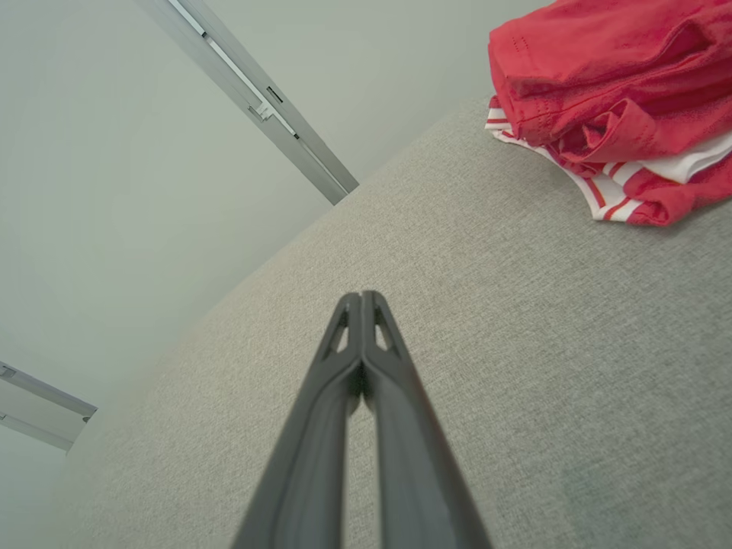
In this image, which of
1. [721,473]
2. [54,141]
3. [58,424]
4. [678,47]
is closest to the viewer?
[721,473]

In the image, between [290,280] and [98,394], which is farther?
[98,394]

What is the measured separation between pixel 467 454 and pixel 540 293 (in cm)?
9.3

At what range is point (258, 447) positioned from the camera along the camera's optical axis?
10.68 inches

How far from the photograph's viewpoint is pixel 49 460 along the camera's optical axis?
832 mm

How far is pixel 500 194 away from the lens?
0.27m

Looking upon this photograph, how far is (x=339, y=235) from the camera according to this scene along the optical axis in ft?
1.30

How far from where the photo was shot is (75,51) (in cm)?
52.8

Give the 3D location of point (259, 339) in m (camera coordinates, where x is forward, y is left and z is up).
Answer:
(0.363, 0.105, -0.064)

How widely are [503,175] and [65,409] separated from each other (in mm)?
1205

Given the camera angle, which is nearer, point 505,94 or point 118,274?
point 505,94

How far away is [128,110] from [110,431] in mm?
501

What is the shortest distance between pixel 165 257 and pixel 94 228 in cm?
14.0

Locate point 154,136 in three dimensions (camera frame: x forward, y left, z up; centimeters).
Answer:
(62.5, 36.8, 23.9)

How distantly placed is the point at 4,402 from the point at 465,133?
1.19 metres

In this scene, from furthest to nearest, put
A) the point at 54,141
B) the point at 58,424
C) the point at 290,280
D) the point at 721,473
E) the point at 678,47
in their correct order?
the point at 58,424 > the point at 54,141 > the point at 290,280 > the point at 678,47 > the point at 721,473

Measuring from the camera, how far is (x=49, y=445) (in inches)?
33.77

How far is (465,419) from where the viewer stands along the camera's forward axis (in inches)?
7.47

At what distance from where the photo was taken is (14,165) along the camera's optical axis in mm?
603

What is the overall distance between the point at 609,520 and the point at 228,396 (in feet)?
0.97

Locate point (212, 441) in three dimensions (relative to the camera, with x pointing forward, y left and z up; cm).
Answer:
(31.2, 13.2, -14.3)

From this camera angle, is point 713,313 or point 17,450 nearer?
point 713,313

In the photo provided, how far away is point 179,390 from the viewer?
1.365ft
